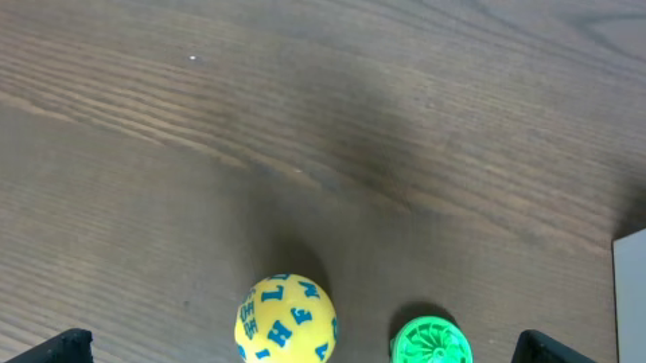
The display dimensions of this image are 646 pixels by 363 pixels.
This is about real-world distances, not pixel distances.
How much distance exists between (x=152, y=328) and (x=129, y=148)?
149 mm

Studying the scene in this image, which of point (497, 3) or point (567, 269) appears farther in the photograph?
point (497, 3)

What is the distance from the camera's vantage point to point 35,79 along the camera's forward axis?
14.74 inches

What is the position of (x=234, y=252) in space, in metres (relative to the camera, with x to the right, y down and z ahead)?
(-0.067, 0.054, 0.327)

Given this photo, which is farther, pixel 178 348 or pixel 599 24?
pixel 599 24

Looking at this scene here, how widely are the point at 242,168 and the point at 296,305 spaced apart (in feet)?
0.466

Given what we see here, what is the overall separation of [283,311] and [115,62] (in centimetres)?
28.4

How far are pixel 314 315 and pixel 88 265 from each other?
0.590 ft

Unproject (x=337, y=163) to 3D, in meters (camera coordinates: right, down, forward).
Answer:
(0.011, -0.015, 0.366)

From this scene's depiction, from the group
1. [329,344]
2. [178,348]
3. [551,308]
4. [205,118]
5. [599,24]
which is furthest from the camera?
[599,24]

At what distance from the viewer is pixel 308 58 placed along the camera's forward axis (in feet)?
1.340

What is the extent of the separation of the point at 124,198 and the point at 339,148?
0.588 feet

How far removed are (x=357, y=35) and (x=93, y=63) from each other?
24.5 centimetres

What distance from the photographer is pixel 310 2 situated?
438 millimetres

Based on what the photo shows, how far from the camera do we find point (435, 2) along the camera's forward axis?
45.0 cm

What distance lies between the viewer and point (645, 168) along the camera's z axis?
0.390m

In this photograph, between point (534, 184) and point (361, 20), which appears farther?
point (361, 20)

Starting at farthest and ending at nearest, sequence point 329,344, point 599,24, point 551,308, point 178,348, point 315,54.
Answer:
point 599,24 → point 315,54 → point 551,308 → point 178,348 → point 329,344

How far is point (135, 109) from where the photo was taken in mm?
370

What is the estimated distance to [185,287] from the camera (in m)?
0.313

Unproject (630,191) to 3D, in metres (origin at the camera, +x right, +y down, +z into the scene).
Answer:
(0.258, 0.009, 0.380)

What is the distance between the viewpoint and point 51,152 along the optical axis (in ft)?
1.138

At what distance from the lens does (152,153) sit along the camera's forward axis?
355 millimetres
